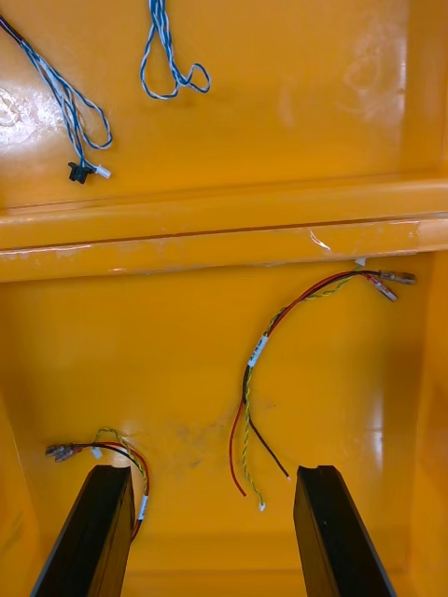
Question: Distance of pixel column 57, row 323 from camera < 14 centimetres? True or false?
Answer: False

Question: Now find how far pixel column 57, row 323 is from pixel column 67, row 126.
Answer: Around 12.5 centimetres

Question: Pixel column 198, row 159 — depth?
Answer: Around 21.8 centimetres

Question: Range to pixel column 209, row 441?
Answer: Around 27.1 centimetres

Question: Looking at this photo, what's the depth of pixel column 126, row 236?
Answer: Around 16.9 centimetres

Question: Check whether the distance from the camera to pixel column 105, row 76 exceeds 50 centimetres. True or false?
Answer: False

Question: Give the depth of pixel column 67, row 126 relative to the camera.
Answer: Around 21.5 centimetres

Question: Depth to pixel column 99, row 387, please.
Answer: Around 26.2 centimetres

